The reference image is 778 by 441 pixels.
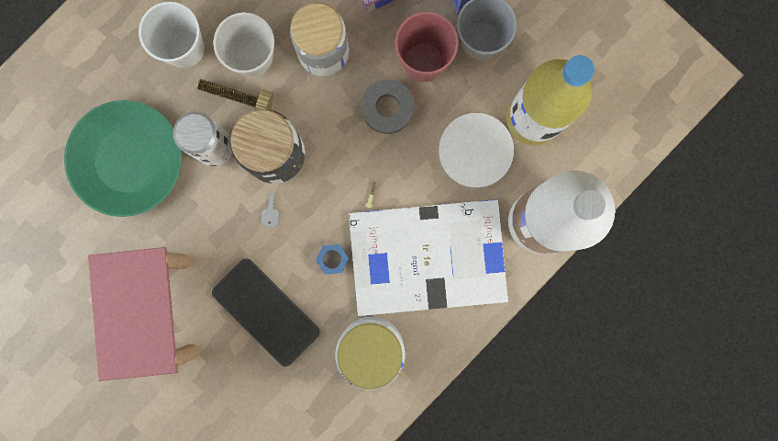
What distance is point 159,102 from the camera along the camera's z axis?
125.3cm

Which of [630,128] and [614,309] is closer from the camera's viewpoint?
[630,128]

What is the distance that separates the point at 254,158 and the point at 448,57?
291 mm

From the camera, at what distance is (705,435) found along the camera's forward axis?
2.087 m

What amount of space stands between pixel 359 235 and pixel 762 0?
1.402 metres

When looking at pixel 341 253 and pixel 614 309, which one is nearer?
pixel 341 253

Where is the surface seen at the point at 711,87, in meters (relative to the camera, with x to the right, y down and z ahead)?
(0.443, -0.182, 1.254)

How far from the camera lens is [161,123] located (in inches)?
48.44

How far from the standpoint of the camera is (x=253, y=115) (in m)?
1.118

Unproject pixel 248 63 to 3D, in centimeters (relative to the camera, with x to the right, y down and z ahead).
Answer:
(-19.3, -21.4, 125.1)

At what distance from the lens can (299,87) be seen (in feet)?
4.113

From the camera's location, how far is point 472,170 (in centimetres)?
124.3

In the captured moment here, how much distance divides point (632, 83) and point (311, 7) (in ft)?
1.488

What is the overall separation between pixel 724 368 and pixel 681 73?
1.066 m

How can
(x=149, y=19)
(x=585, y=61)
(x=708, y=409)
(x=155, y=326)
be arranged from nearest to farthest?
(x=585, y=61)
(x=155, y=326)
(x=149, y=19)
(x=708, y=409)

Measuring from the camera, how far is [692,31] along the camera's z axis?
1.258 m

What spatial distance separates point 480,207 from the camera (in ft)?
4.045

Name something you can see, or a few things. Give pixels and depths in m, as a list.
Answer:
- jar [267,146]: 1.116 m
